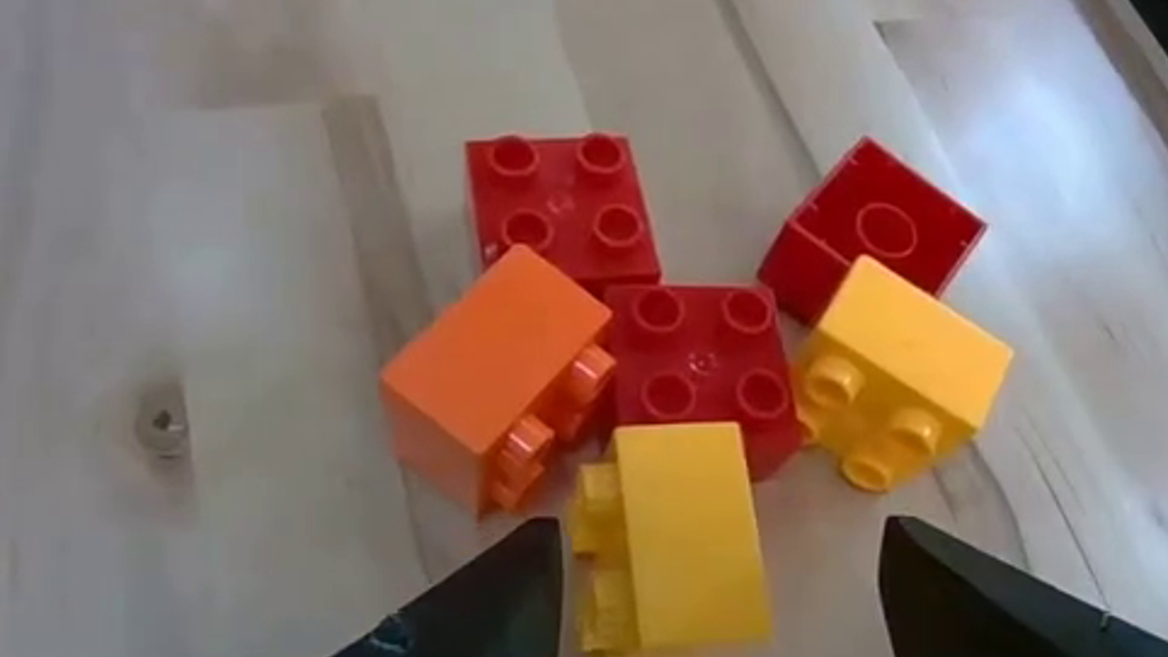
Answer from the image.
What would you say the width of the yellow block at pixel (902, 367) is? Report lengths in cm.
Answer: Somewhere near 3.1 cm.
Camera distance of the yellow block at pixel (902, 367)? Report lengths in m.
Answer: 0.130 m from the camera.
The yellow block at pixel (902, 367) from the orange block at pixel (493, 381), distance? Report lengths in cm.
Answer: 6.6 cm or so.
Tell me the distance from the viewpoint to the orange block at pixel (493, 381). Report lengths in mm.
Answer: 113 mm, roughly.
